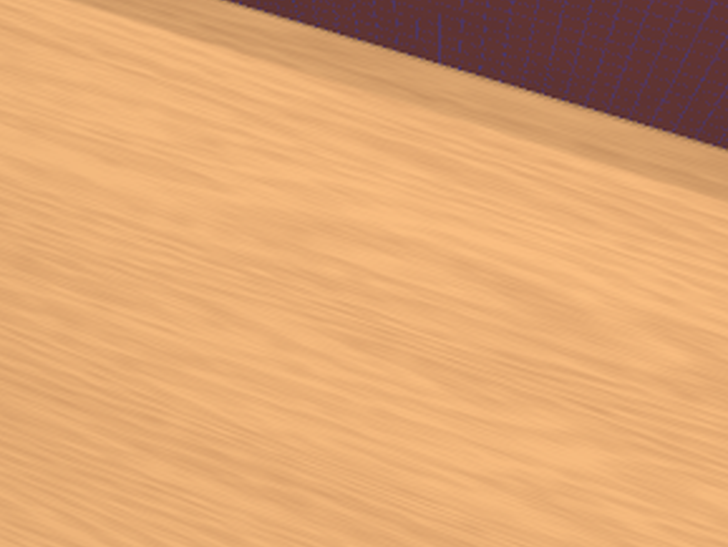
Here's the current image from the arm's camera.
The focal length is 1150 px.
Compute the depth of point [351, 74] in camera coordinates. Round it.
Approximately 43 cm
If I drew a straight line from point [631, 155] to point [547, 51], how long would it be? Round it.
Approximately 68 cm
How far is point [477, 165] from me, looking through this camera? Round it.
Approximately 41 cm
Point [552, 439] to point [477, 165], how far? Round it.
Approximately 10 cm
